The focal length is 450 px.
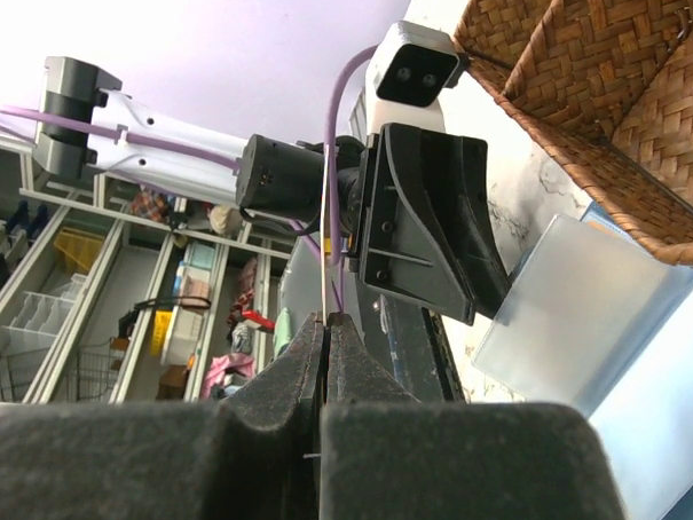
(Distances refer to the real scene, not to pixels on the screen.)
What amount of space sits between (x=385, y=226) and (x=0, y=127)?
0.864 meters

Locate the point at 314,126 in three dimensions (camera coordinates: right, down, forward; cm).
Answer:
(-6.3, -26.0, 87.9)

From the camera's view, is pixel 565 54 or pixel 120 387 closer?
pixel 565 54

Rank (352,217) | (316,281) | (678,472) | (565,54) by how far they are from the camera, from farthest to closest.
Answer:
(316,281)
(352,217)
(565,54)
(678,472)

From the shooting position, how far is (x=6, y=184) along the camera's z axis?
2.621m

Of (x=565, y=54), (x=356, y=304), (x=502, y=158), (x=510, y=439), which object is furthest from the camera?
(x=356, y=304)

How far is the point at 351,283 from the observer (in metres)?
0.650

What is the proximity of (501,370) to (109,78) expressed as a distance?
0.389 metres

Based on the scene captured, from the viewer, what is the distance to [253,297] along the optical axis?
2959 mm

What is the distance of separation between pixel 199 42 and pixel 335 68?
0.765 ft

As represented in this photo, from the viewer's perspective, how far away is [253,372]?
235.6cm

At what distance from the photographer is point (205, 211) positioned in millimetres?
2771

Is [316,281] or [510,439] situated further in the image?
[316,281]

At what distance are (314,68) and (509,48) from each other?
1.777 ft

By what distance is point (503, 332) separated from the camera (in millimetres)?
223

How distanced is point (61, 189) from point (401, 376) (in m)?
2.872

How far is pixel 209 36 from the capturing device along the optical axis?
753mm

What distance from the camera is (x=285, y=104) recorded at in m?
0.846

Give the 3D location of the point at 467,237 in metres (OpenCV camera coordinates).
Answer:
(0.069, -0.013, 0.254)

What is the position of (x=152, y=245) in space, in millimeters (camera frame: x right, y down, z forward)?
(-1242, -91, 2885)

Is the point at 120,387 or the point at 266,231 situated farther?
the point at 266,231

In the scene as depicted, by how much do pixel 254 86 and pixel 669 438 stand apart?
0.805 meters

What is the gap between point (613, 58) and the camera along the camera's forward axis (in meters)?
0.237
